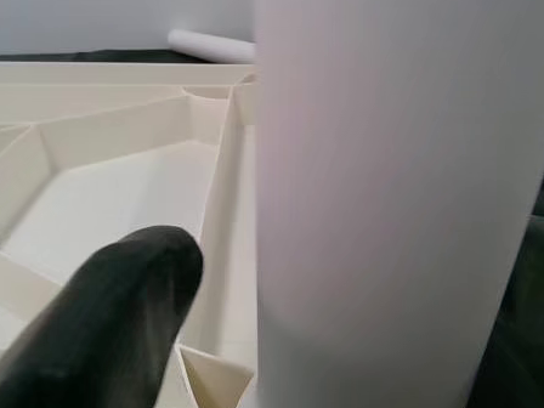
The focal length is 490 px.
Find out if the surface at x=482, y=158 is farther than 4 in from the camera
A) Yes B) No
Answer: B
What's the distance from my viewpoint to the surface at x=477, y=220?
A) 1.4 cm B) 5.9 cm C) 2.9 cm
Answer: B
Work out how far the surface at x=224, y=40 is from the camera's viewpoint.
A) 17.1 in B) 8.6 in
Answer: A
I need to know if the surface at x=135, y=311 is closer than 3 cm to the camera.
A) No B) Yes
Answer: A
